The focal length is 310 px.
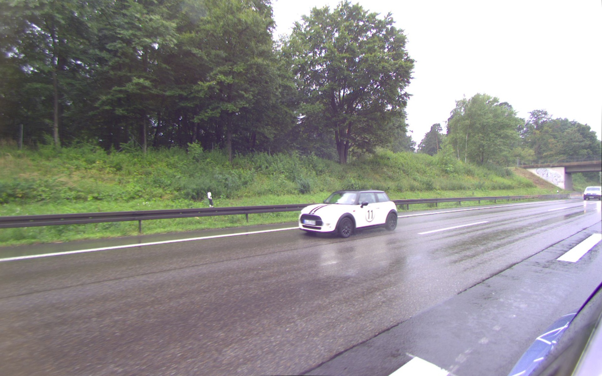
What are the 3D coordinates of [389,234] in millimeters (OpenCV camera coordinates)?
(2905, 1519, 9790)

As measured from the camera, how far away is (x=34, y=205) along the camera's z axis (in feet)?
34.0

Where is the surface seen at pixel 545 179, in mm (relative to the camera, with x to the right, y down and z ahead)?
(44711, -831, 55955)

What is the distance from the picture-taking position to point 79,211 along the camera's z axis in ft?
34.9

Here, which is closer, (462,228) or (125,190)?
(462,228)

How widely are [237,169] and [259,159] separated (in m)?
2.38

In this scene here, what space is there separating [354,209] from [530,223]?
886cm

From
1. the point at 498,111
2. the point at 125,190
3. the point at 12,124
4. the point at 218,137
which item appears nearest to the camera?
the point at 125,190

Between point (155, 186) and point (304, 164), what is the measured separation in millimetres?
11758

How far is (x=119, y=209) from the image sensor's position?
11.2 m

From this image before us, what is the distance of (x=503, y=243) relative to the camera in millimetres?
8125

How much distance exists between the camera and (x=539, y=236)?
9357 millimetres

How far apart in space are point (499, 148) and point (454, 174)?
16.4 metres

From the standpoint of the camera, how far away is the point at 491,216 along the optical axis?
16012 mm

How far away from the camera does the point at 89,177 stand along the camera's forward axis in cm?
1332

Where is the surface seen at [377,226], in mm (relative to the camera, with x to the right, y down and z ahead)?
(2621, 1328, 10175)

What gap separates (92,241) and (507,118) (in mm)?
55712

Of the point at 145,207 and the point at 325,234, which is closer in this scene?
the point at 325,234

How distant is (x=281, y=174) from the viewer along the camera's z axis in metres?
20.8

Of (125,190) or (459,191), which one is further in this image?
(459,191)

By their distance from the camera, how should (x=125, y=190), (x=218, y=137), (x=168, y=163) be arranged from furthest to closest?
(x=218, y=137) → (x=168, y=163) → (x=125, y=190)

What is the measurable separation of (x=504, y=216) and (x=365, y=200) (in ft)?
35.5

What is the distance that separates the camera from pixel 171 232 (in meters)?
10.3
